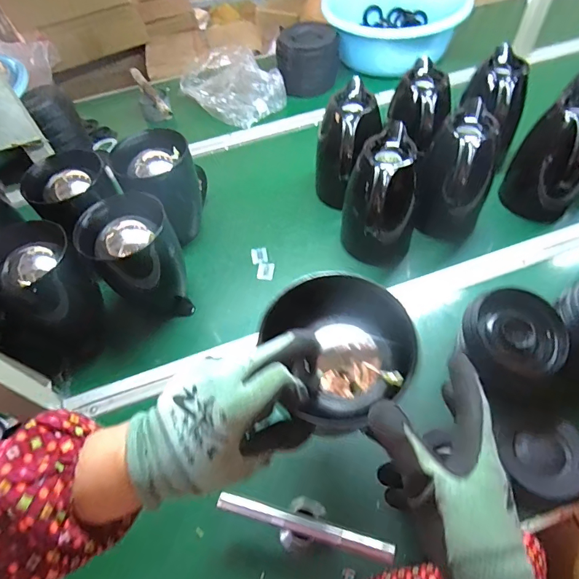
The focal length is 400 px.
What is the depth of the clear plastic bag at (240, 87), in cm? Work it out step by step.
Endpoints: (199, 57), (274, 114)
True size ≈ 24.2 cm
Size in pixels = √((274 - 199)² + (114 - 57)²) = 94 px
Distance from the camera = focal length × true size / size in pixels = 400 × 24.2 / 94 = 103.0 cm
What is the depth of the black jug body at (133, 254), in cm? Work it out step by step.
Endpoints: (139, 192), (140, 308)
True size ≈ 18.7 cm
Size in pixels = √((140 - 139)² + (308 - 192)²) = 116 px
Distance from the camera = focal length × true size / size in pixels = 400 × 18.7 / 116 = 64.5 cm
